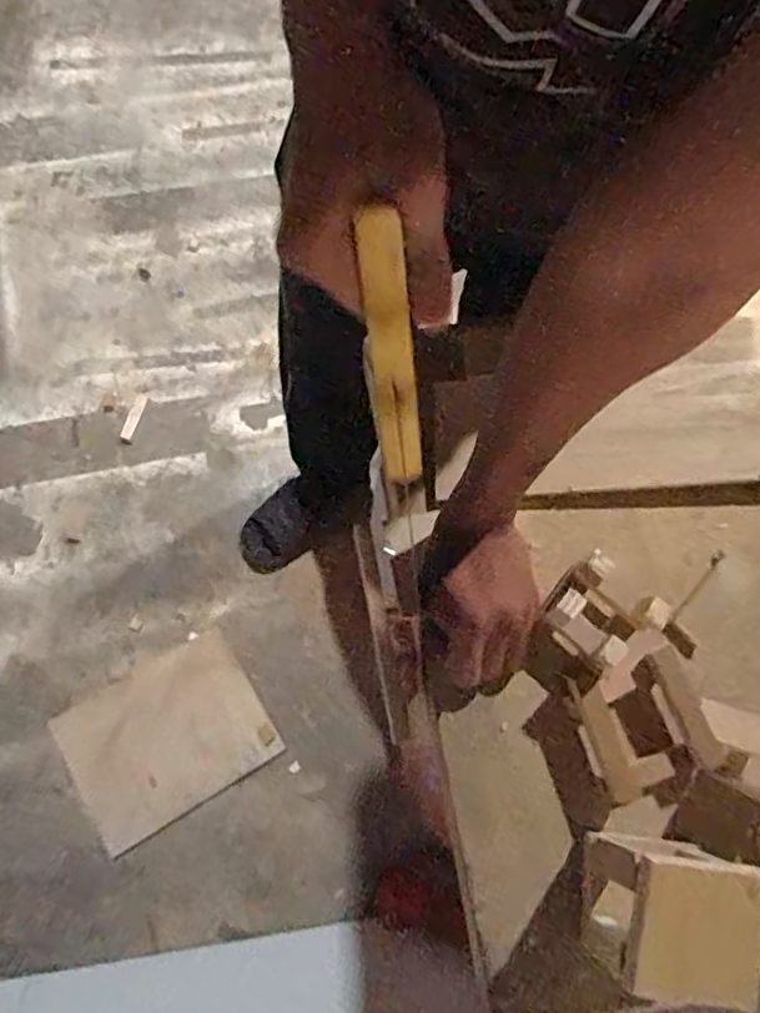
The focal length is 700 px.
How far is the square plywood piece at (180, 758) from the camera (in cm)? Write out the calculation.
Opposite edges: (76, 796), (252, 685)
Physical size ~ 36.7 cm
Size in pixels = sqrt((252 - 76)**2 + (796 - 685)**2) = 208 px
Distance = focal length * physical size / size in pixels = 700 * 36.7 / 208 = 123.5 cm
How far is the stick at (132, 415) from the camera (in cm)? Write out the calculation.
Opposite edges: (144, 394), (123, 442)
Physical size ~ 10.3 cm
Size in pixels = sqrt((144 - 123)**2 + (442 - 394)**2) = 52 px
Distance = focal length * physical size / size in pixels = 700 * 10.3 / 52 = 138.7 cm
